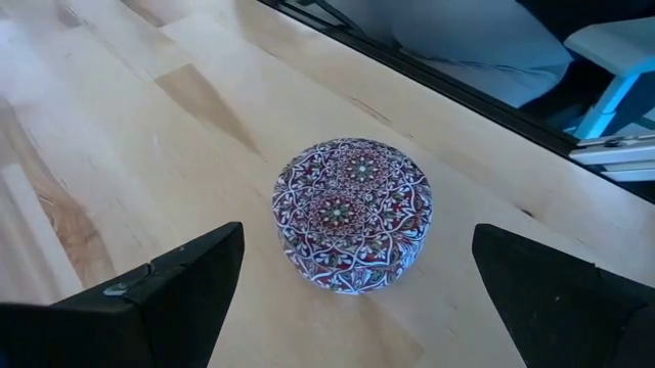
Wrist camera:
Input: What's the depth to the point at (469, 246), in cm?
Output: 17.5 centimeters
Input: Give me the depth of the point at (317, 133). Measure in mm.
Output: 230 millimeters
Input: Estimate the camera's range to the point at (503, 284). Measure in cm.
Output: 9.1 centimeters
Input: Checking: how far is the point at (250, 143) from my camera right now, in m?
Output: 0.224 meters
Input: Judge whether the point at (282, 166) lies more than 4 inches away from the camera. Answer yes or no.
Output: yes
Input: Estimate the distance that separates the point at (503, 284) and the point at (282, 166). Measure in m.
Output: 0.148 meters
